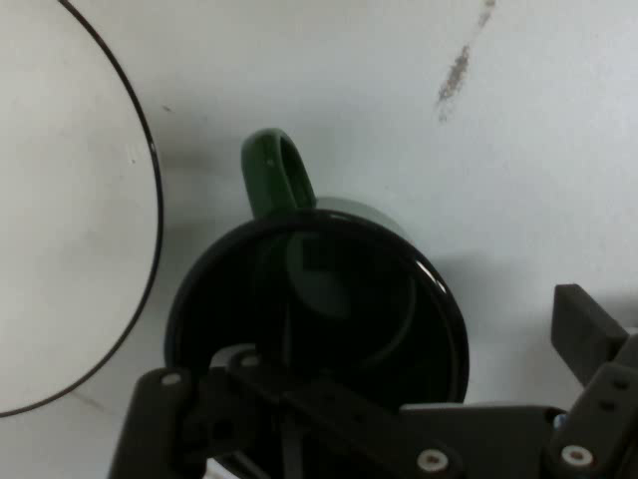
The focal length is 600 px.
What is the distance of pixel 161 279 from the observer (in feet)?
0.84

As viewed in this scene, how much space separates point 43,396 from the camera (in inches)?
10.63

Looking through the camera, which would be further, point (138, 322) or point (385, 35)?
point (138, 322)

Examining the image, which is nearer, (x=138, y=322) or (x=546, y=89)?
(x=546, y=89)

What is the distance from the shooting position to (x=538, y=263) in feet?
0.80

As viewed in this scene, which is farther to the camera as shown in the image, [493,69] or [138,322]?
[138,322]

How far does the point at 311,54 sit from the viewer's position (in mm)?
233

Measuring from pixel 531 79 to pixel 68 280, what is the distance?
0.20 m

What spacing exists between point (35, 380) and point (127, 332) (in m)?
0.06

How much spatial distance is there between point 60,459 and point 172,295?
0.10 metres

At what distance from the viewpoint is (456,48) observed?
22.9cm

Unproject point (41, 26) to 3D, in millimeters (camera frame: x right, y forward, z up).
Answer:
(-107, 235, 82)

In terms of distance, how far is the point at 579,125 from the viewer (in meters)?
0.23

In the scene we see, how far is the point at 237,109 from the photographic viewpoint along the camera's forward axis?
0.24 meters

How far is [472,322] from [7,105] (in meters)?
0.21

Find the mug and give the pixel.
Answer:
[329,310]

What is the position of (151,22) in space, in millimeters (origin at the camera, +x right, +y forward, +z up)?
(-65, 235, 84)

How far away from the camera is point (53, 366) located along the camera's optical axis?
0.27m
